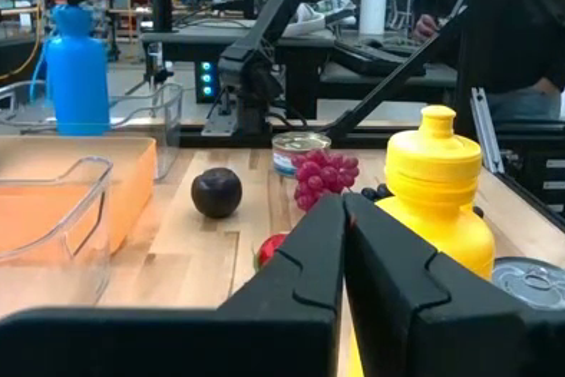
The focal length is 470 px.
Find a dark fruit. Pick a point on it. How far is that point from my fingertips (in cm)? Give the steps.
Where the fingertips would meet: at (343, 209), depth ≈ 11.0 cm
Dark fruit: at (215, 184), depth ≈ 52.3 cm
Ahead = object depth - fingertip depth = 52.3 - 11.0 = 41.3 cm
Right of the fingertips ≈ -10.6 cm
Down from the fingertips ≈ 4.4 cm
Total distance = √(ahead² + right² + down²) = √(41.3² + (-10.6)² + 4.4²) = 42.9 cm
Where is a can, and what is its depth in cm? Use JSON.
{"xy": [537, 281], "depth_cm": 37.8}
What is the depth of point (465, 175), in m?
0.225
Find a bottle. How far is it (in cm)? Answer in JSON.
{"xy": [75, 52], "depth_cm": 64.2}
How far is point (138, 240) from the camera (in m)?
0.483
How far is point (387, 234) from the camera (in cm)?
8.2
